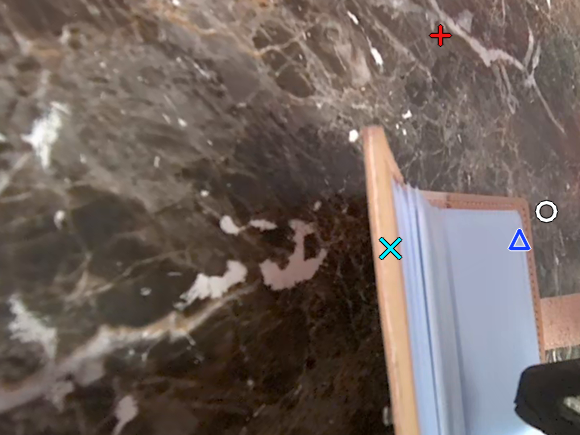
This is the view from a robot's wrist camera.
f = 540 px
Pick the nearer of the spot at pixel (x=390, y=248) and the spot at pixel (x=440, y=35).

The spot at pixel (x=390, y=248), it seems.

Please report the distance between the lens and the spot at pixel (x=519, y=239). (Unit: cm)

About 21 centimetres.

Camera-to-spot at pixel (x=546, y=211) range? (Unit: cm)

Looks like 24 centimetres.

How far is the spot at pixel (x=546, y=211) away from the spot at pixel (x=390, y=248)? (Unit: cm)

Approximately 18 centimetres.

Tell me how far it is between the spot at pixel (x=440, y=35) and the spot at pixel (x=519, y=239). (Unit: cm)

That's roughly 8 centimetres.

